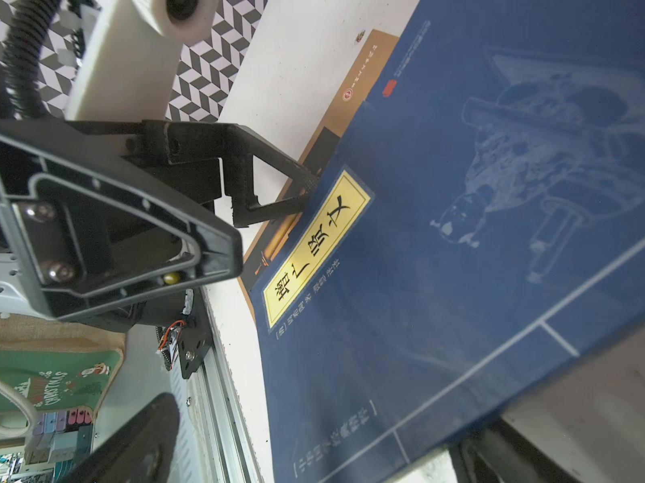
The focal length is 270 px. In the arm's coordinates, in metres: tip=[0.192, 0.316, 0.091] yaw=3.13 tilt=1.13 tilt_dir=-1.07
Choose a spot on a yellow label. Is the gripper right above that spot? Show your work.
Yellow label: pixel (346, 202)
Where the gripper would land: (331, 402)
Gap right in the picture ≈ 0.015 m
Gap up in the picture ≈ 0.084 m
Picture right, in the arm's axes = (cos(yaw), sin(yaw)) = (cos(3.13), sin(3.13)) = (-1.000, 0.012)
Picture up, in the arm's axes = (-sin(yaw), cos(yaw)) = (-0.012, -1.000)
Move = gap right × picture right + gap up × picture up = 0.015 × (-1.000, 0.012) + 0.084 × (-0.012, -1.000) = (-0.016, -0.084) m
New position = tip + move = (0.192, 0.316) + (-0.016, -0.084) = (0.176, 0.232) m
Length of the move = √((-0.016)² + (-0.084)²) = 0.086 m
Lined up (within 0.02 m)? 0.086 ≥ 0.02, so no
